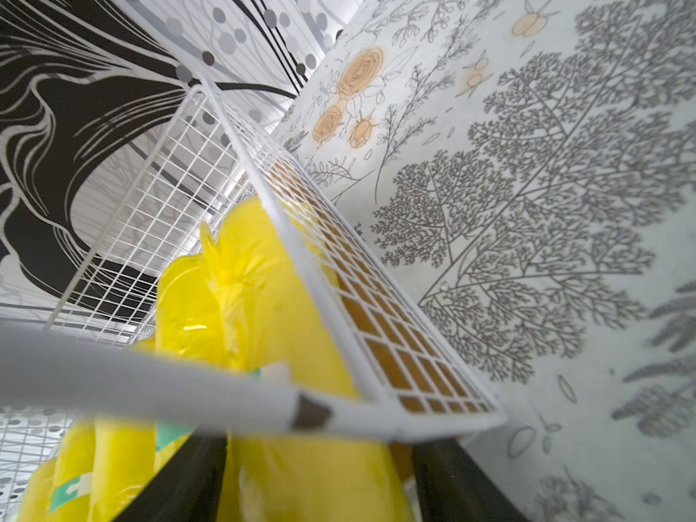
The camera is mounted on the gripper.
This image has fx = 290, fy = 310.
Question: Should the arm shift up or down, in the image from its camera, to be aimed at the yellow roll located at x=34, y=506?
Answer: down

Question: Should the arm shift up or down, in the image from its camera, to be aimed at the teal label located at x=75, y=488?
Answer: down

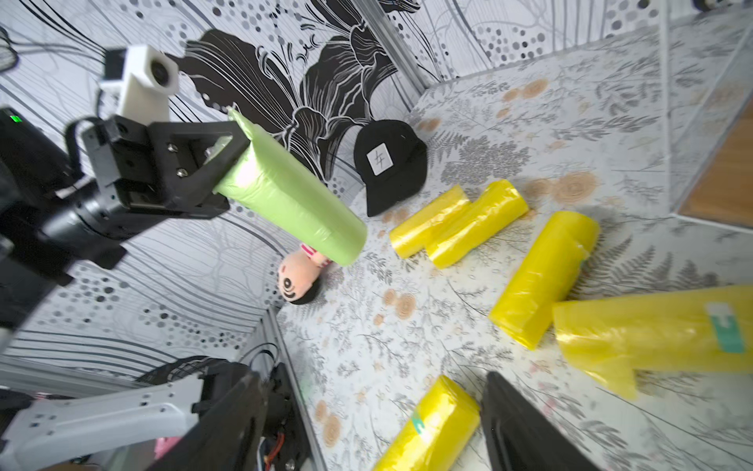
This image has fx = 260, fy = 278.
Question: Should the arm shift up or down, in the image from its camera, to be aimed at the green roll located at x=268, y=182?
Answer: up

